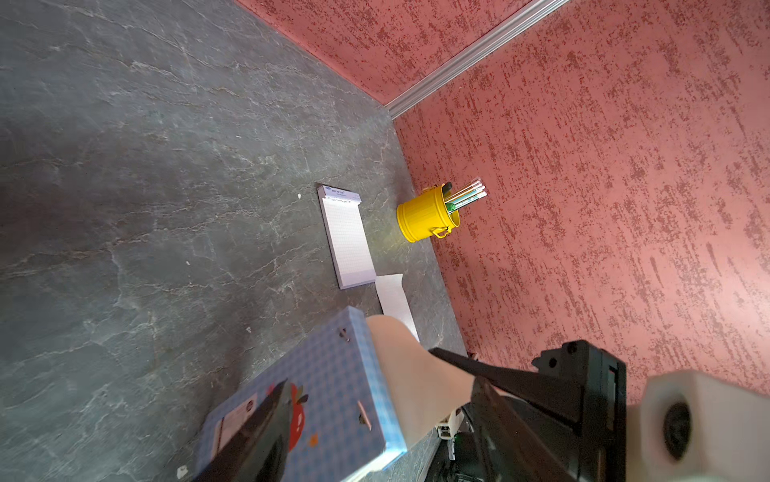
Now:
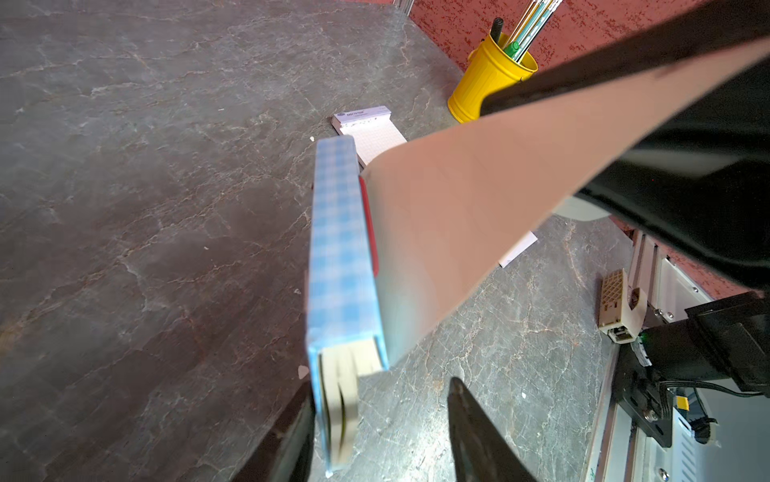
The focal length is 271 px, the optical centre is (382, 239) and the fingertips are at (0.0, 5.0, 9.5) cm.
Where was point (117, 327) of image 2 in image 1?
[84, 314]
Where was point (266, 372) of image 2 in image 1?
[203, 396]
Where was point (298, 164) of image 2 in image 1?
[282, 214]
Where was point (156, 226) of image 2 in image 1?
[150, 225]
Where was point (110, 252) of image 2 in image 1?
[101, 235]
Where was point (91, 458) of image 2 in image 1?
[18, 445]
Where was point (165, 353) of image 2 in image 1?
[122, 354]
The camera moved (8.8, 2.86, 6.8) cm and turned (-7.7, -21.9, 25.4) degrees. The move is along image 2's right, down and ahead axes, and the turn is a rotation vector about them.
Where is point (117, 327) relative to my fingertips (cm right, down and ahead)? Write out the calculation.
In image 1: (84, 314)
Lens distortion: small
With the camera's turn undone = (84, 314) rotated by (7.7, 21.9, -25.4) degrees = (290, 333)
Shift in x = 290 - 117 = 173 px
Pixels from centre = 290 - 382 = -92 px
Depth = (focal length × move right - pixels from centre × move ahead) / shift = (271 × 8.8 - (-92) × 6.8) / 173 = (2384.8 - (-625.6)) / 173 = 3010.4 / 173 = 17.4 cm
Right of the camera ≈ -17.1 cm
Down from the camera ≈ 5.3 cm
From the fingertips = (right, down, depth) - fingertips = (-17.1, 5.3, 17.4) - (0.0, 5.0, 9.5) = (-17.1, 0.3, 7.9) cm
Would the fingertips close on that exact spot? no
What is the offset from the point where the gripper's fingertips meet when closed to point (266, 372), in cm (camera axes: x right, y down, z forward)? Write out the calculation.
In image 1: (203, 396)
Lens distortion: small
With the camera's turn undone = (203, 396) rotated by (7.7, 21.9, -25.4) degrees = (390, 367)
Shift in x = 390 - 266 = 124 px
Pixels from centre = 390 - 382 = 8 px
Depth = (focal length × move right - pixels from centre × move ahead) / shift = (271 × 8.8 - 8 × 6.8) / 124 = (2384.8 - 54.4) / 124 = 2330.4 / 124 = 18.8 cm
Right of the camera ≈ -8.1 cm
Down from the camera ≈ 8.6 cm
From the fingertips = (right, down, depth) - fingertips = (-8.1, 8.6, 18.8) - (0.0, 5.0, 9.5) = (-8.1, 3.6, 9.3) cm
Would the fingertips close on that exact spot? no
